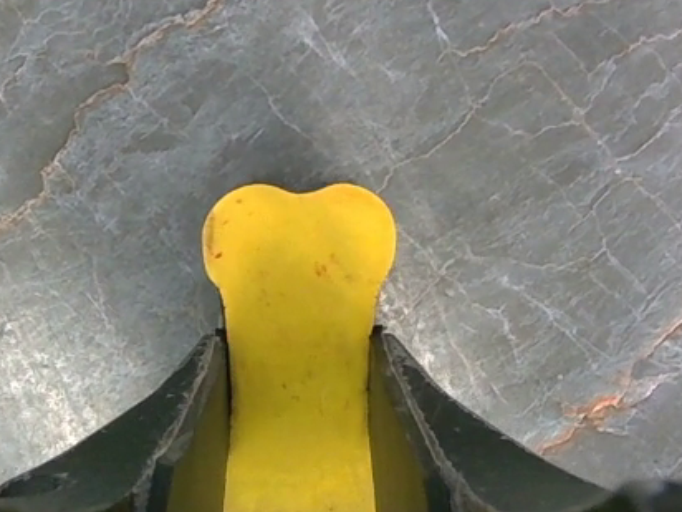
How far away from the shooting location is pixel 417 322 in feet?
0.526

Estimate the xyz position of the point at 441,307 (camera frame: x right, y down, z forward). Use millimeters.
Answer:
(22, 11, 161)

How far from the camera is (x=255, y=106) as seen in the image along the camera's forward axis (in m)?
0.154

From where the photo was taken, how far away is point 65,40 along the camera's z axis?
0.489 feet

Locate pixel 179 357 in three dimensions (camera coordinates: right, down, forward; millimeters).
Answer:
(-36, 22, 156)

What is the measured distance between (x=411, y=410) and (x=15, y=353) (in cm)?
9.6

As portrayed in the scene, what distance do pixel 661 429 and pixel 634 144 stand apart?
6.6 cm

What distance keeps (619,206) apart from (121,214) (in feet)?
0.362

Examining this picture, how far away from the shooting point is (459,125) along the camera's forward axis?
158 mm

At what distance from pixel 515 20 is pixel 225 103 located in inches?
2.57

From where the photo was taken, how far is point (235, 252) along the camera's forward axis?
0.446 ft

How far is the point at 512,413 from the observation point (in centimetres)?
16.4

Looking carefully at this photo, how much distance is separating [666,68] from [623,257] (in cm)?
4.3

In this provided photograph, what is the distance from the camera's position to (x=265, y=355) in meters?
0.139

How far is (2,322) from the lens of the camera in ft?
0.498

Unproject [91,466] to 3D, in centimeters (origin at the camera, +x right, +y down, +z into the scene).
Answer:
(-2.8, 2.4, 7.9)

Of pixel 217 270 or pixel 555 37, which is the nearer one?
pixel 217 270

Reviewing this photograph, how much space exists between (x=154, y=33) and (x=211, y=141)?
0.083 feet

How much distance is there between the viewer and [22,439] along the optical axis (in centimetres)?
15.4
